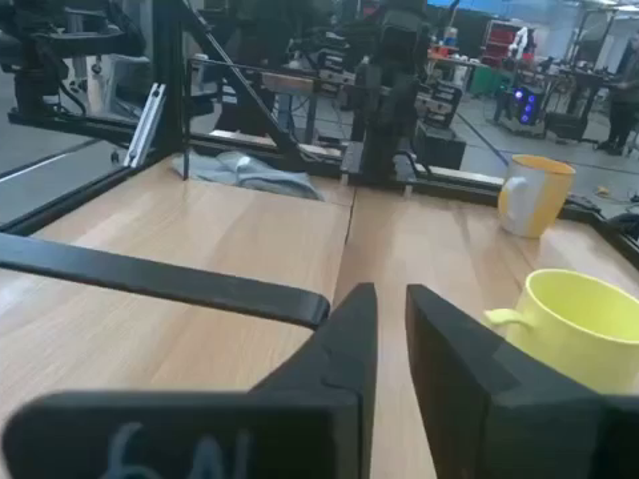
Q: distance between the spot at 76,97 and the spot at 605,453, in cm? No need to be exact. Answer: They're about 90 cm apart.
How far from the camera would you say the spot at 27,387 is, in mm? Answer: The camera is 261 mm from the spot at 27,387.
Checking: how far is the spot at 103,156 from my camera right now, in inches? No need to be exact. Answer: Maybe 25 in.
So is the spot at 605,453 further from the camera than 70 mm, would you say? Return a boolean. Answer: false
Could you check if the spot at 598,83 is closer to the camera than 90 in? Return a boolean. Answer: false
